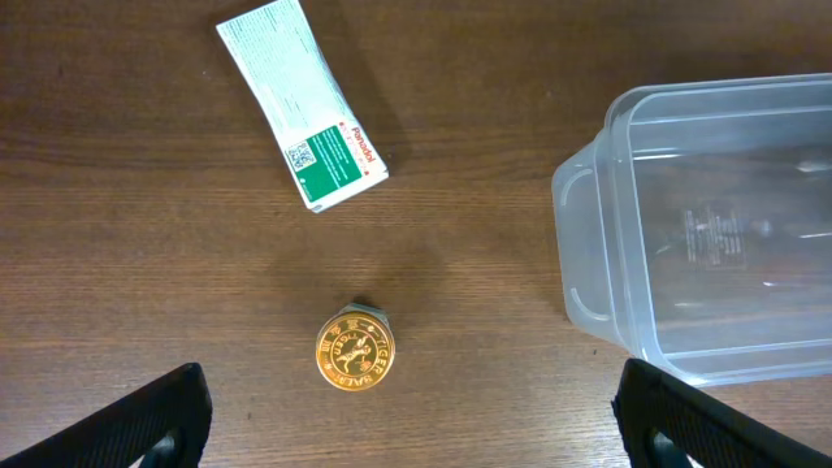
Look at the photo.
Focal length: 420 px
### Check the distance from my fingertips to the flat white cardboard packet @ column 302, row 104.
About 19.4 centimeters

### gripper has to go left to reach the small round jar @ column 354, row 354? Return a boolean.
True

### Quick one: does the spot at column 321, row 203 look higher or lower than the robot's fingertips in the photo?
Higher

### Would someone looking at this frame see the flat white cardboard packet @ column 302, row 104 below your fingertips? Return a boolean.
False

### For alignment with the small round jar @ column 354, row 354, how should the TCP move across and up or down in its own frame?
Left by 3.1 centimeters, down by 7.2 centimeters

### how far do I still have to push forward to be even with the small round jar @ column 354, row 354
About 9.1 centimeters

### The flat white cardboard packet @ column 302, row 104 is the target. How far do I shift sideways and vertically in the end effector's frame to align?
Left by 6.6 centimeters, up by 3.3 centimeters

